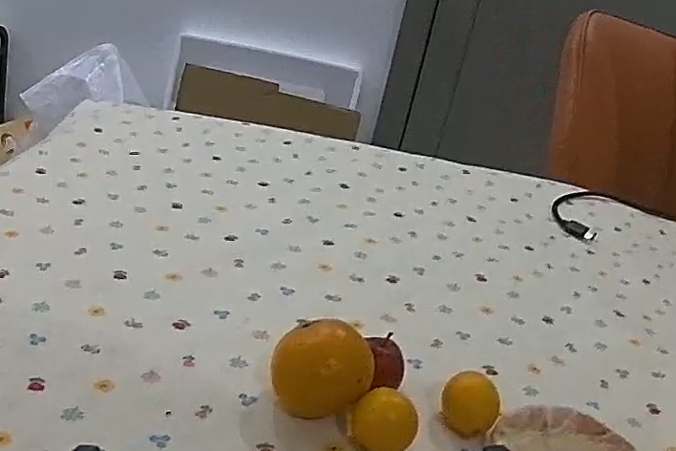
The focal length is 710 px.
1. How wide should I open the fingers to get around the orange located at x=321, y=364? Tell me briefly.
Something like 38 millimeters.
2. Need depth of the orange located at x=321, y=364 from the camera. Tell me briefly.
Approximately 256 millimeters.
3. What's the camera's distance to the fruit group located at x=470, y=398? Tell me briefly.
Roughly 274 millimeters from the viewpoint.
